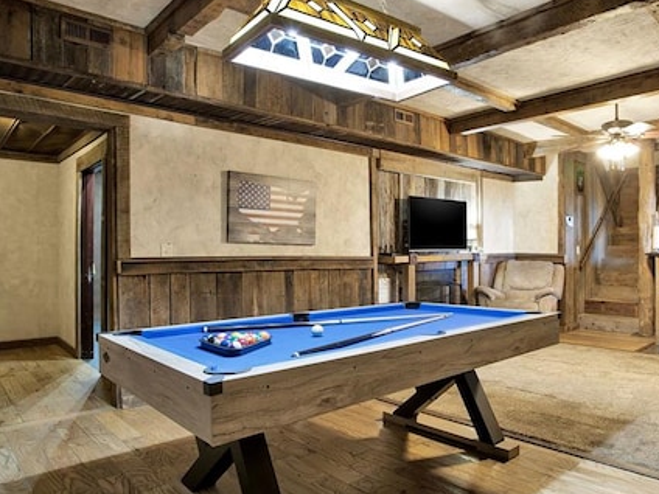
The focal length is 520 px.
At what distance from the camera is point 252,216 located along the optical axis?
4.60m

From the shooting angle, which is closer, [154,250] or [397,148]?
[154,250]

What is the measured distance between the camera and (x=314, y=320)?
321 cm

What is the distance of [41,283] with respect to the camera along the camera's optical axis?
7.07 meters

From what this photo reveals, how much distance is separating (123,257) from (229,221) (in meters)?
0.86

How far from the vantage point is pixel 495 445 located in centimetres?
277

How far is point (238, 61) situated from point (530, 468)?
95.4 inches

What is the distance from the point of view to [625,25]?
11.0ft

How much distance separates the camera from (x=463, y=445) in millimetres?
2881

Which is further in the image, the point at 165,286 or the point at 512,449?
the point at 165,286

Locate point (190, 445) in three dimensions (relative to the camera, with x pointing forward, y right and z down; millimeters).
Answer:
(3244, -826, 1203)

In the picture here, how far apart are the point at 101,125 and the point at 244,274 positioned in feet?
5.14

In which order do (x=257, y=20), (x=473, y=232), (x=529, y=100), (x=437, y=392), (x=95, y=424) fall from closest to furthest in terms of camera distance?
(x=257, y=20)
(x=437, y=392)
(x=95, y=424)
(x=529, y=100)
(x=473, y=232)

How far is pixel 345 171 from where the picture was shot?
5.31m

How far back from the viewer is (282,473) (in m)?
2.74

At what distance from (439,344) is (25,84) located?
3248 mm

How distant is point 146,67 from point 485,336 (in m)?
2.93

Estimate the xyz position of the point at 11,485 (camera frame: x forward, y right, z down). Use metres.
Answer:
(2.79, -1.57, 1.20)

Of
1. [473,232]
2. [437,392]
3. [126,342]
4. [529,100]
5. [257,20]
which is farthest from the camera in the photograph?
[473,232]

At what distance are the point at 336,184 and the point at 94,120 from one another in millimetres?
2176

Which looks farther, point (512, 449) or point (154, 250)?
point (154, 250)

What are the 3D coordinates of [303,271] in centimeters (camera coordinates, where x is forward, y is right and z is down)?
(498, -23, 23)

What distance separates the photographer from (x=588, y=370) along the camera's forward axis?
4.59 meters
